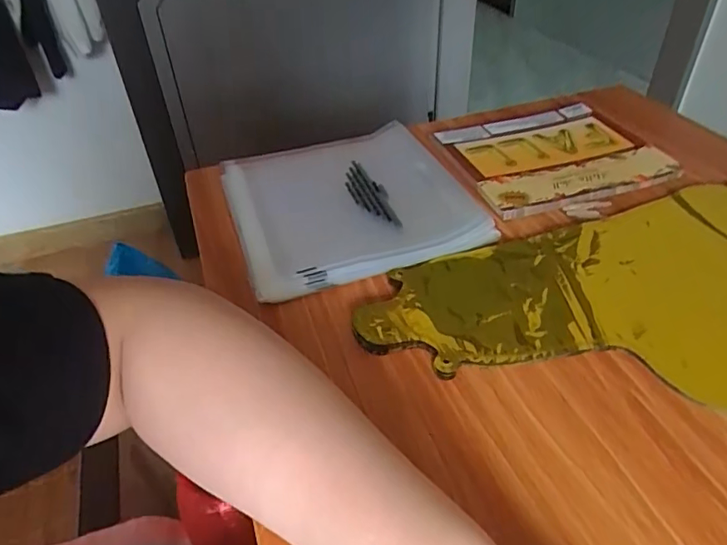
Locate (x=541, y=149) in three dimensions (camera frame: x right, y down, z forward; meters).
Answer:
(0.181, -0.126, 0.547)

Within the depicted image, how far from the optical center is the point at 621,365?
0.349 meters

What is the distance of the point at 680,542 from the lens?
0.266 metres

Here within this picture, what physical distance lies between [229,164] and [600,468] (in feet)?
1.392

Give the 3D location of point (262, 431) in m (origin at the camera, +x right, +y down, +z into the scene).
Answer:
(-0.047, 0.074, 0.251)

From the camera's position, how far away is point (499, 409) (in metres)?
0.327

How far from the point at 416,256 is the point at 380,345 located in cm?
9.7

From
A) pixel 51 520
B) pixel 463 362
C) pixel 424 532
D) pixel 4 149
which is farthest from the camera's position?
pixel 4 149

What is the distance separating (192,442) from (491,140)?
0.431m

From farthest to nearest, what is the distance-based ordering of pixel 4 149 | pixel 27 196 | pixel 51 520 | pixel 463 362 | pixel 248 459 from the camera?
1. pixel 27 196
2. pixel 4 149
3. pixel 51 520
4. pixel 463 362
5. pixel 248 459

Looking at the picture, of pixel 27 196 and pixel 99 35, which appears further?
pixel 27 196

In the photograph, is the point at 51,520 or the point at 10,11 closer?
the point at 51,520

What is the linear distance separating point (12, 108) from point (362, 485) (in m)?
1.417

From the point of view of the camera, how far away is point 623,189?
491 millimetres

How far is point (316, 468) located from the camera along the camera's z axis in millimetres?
239

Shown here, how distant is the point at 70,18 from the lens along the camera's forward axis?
126.4 cm

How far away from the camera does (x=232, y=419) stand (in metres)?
0.256

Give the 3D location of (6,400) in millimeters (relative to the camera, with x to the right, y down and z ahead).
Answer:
(-258, 92, 388)

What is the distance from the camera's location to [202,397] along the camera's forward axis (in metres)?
0.264

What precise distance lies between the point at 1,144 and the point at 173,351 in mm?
1344

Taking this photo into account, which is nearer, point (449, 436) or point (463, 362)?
point (449, 436)

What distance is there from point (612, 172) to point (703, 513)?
1.056 feet

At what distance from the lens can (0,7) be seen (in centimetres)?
117.1
